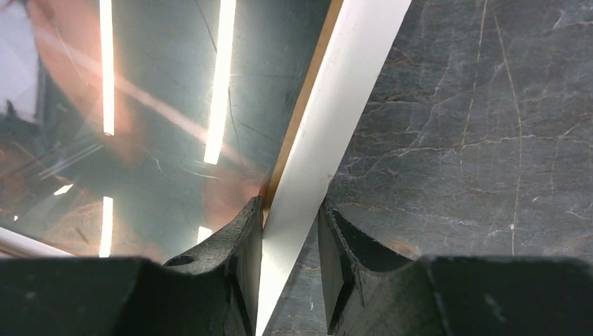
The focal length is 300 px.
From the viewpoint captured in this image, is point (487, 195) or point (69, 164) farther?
point (69, 164)

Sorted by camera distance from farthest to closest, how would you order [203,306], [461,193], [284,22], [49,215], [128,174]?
[49,215], [128,174], [461,193], [284,22], [203,306]

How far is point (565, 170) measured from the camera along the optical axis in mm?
129

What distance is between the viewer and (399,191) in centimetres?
14.5

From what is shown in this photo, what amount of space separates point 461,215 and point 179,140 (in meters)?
0.14

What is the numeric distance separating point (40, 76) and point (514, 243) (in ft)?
0.80

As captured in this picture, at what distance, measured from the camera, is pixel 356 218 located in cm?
15.6

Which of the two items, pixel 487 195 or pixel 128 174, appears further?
pixel 128 174

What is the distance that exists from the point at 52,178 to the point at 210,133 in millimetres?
106

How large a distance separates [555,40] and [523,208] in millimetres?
72

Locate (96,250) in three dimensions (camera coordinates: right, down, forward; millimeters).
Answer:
(-129, 53, 194)

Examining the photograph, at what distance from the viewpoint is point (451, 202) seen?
0.472ft

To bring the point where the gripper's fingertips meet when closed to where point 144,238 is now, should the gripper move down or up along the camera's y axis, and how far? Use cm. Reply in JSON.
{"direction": "down", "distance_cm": 2.5}

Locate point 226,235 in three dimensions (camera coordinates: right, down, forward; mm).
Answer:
(-21, 21, 93)

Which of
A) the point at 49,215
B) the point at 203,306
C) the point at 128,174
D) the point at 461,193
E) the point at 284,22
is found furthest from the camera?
the point at 49,215

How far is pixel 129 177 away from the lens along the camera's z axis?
0.16 m

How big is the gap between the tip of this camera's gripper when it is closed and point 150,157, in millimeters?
76

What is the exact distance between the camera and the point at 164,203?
0.17 meters

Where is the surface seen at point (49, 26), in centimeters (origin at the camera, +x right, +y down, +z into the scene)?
(-10.9, -6.3, 13.4)

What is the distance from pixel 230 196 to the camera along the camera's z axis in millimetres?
158

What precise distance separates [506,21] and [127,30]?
0.495 feet

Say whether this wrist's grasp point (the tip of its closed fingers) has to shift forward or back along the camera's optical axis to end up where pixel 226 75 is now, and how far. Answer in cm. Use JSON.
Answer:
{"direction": "back", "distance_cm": 1.8}

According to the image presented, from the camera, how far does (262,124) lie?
0.14 meters

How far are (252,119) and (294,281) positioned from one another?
102mm

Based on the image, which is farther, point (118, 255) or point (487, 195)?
point (118, 255)

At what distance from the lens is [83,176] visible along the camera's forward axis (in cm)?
16.7

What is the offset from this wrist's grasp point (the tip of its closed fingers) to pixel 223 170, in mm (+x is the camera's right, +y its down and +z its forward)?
(-34, -16, 3)
